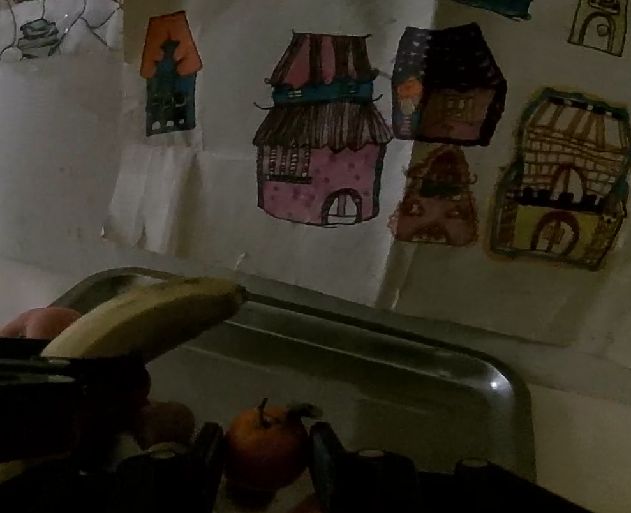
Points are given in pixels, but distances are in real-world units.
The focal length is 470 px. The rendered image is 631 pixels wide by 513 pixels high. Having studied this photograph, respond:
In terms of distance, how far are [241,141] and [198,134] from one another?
3.0cm

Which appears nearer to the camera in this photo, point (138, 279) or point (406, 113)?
point (406, 113)

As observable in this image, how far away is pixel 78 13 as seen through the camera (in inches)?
10.46

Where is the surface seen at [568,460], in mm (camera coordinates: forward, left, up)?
(227, -150, -111)

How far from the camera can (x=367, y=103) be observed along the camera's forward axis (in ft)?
0.82

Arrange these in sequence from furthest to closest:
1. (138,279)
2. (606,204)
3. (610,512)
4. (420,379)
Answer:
(138,279), (420,379), (606,204), (610,512)

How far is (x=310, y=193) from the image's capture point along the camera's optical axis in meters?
0.28

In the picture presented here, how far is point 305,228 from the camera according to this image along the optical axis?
283 millimetres

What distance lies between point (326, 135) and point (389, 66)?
0.05m

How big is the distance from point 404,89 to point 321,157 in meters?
0.06

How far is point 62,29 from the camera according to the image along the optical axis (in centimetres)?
27.3

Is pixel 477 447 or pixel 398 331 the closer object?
pixel 477 447

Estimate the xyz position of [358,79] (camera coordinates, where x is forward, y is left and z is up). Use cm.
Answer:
(24.5, -2.5, 9.7)

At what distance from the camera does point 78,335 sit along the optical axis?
0.17 meters

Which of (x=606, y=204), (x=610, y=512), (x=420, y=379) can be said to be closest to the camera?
(x=610, y=512)

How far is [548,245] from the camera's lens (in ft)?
0.82

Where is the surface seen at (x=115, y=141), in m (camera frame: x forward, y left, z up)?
(0.302, 0.136, 0.083)

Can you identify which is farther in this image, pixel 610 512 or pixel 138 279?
pixel 138 279

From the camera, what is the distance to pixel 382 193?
26.3cm

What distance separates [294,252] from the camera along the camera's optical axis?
28.8cm

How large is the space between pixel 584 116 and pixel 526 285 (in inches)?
4.14

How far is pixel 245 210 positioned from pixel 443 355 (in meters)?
0.15

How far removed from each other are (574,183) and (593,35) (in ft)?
0.28
